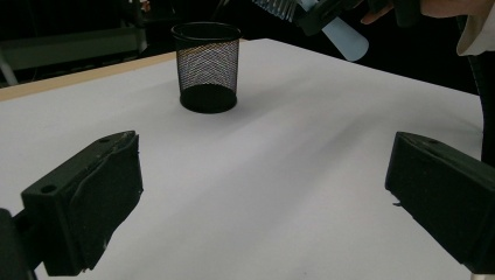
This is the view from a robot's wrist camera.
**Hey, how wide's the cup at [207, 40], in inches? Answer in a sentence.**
The real-world width of the cup at [207, 40] is close to 3.0 inches.

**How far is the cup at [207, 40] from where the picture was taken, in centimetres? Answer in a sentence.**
In camera coordinates, the cup at [207, 40] has a depth of 28.5 centimetres.

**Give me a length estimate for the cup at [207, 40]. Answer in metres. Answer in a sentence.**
The longest side of the cup at [207, 40] is approximately 0.128 metres.

